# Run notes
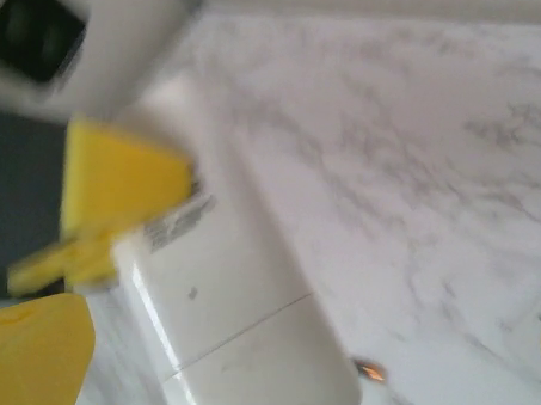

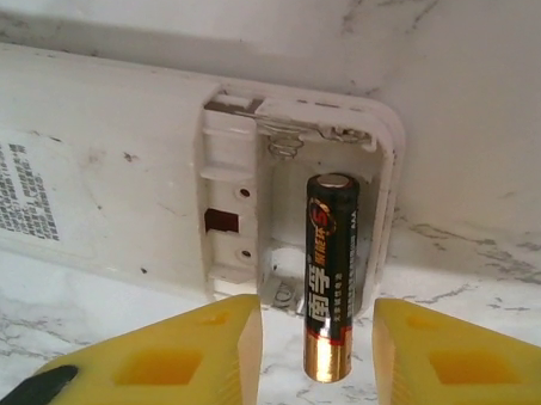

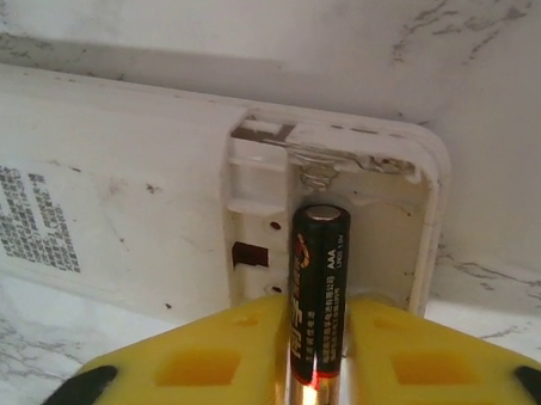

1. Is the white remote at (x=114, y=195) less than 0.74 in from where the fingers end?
no
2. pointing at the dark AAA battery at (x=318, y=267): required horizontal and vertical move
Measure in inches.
right: 0.0; up: 0.7
